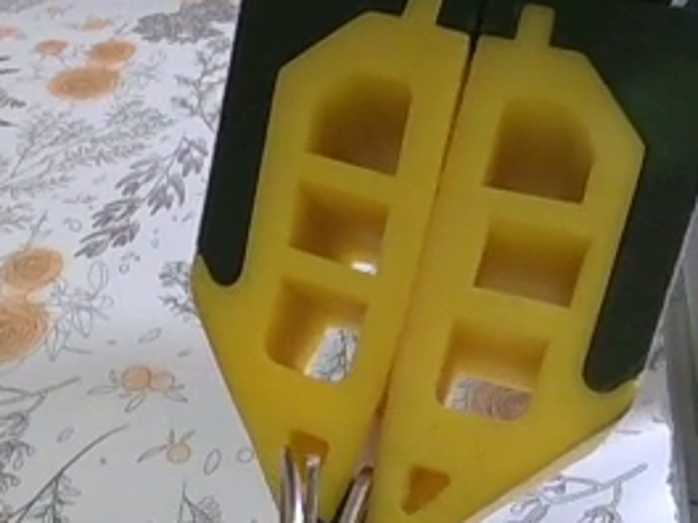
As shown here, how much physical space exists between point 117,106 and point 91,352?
0.202 meters

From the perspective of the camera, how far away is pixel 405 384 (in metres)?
0.113

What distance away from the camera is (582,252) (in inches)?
4.28

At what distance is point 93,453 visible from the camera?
1.144 ft

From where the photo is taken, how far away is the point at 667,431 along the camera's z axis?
361 mm

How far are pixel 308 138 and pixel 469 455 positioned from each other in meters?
0.039

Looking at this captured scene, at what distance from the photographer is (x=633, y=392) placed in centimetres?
10.8

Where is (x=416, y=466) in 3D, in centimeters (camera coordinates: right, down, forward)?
(0.7, 2.3, 11.4)

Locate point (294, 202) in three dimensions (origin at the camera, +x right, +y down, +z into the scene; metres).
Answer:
(-0.006, -0.007, 0.114)

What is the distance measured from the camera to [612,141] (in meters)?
0.106

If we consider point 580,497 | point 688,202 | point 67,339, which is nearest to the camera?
point 688,202

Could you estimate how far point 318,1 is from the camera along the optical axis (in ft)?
0.367

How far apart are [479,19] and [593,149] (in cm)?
1.8

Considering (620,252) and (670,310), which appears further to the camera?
(670,310)

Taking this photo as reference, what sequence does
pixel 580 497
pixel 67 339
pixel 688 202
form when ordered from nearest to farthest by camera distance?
pixel 688 202 → pixel 580 497 → pixel 67 339

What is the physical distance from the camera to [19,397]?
368 millimetres

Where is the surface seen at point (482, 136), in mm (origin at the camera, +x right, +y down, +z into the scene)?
(14, -13, 109)

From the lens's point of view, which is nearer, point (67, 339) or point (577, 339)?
point (577, 339)

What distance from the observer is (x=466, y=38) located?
108 millimetres

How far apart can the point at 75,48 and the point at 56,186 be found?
0.158 metres

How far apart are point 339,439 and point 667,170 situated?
4.5 cm

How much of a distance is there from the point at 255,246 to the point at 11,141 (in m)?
0.442
